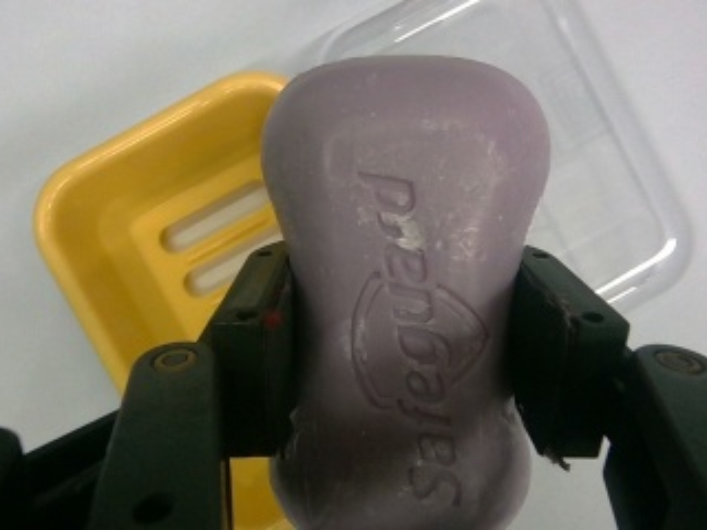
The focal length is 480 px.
[request] Camera-to-spot at pixel (431, 343) range in centimeters?
[reply] 7.2 centimetres.
[request] Estimate the camera's range to the yellow soap dish near (122, 237). Answer in centimeters.
[reply] 16.2 centimetres.
[request] Is the spot at pixel (635, 122) in front of the spot at pixel (409, 98), as seen from the camera?
[reply] No.
